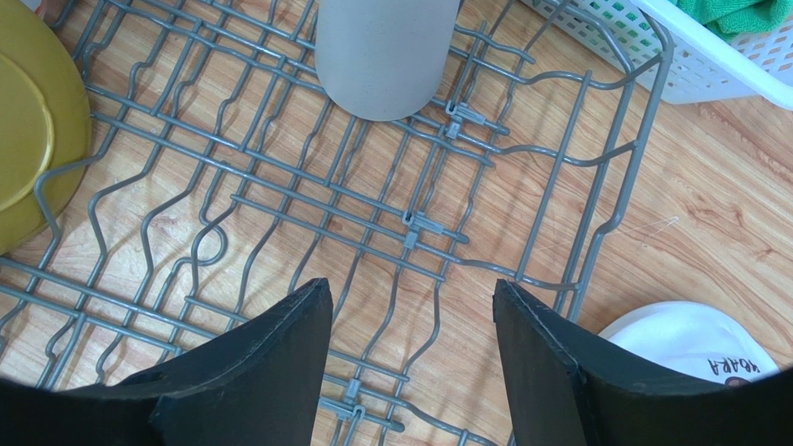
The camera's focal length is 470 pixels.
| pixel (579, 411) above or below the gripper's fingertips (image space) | below |
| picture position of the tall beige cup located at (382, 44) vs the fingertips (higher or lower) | higher |
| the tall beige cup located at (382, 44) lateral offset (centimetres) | left by 1.6 |
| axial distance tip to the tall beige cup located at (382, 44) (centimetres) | 13.5 |
